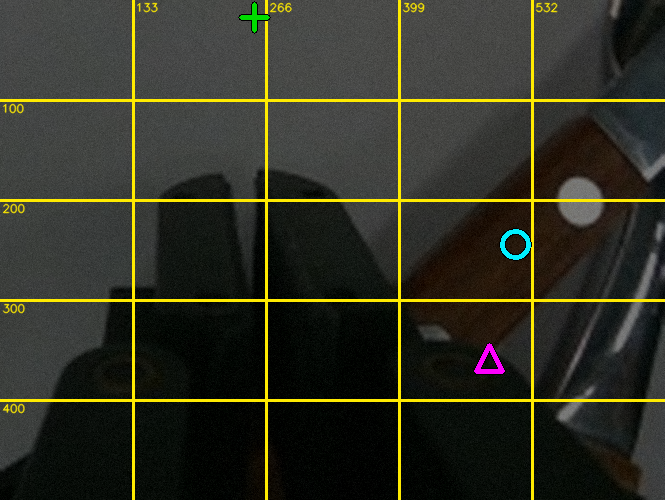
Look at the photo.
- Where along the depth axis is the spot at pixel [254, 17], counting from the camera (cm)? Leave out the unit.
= 11.2
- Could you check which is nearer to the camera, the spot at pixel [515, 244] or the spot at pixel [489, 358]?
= spot at pixel [489, 358]
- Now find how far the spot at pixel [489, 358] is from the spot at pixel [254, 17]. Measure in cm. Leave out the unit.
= 6.1
